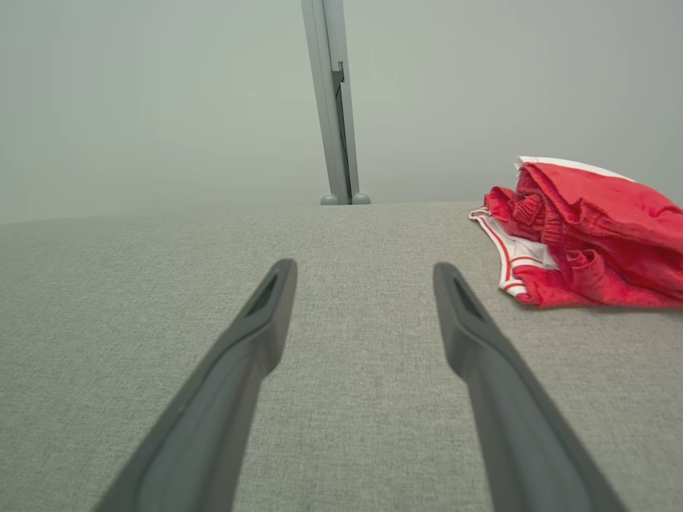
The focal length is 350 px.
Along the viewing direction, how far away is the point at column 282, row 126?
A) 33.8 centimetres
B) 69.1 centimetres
B)
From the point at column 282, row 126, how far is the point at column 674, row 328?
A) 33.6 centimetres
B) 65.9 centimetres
B)
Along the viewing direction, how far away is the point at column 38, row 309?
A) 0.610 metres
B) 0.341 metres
B)
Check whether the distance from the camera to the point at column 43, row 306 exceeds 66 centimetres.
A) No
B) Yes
A)
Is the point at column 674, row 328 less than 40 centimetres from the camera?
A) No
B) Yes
B)
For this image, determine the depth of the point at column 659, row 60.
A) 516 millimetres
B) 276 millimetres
A)
